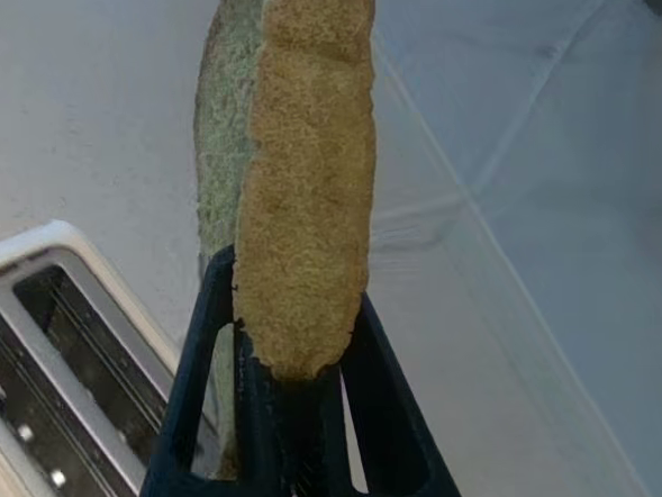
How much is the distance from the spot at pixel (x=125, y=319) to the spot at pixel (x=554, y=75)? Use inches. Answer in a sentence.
The Euclidean distance from the spot at pixel (x=125, y=319) to the spot at pixel (x=554, y=75) measures 18.0 in.

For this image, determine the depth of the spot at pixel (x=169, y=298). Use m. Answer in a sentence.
From the lens, the spot at pixel (x=169, y=298) is about 0.577 m away.

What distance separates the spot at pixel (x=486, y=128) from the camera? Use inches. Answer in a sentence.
The spot at pixel (x=486, y=128) is at a depth of 28.6 in.

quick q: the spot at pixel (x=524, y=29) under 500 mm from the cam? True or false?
False

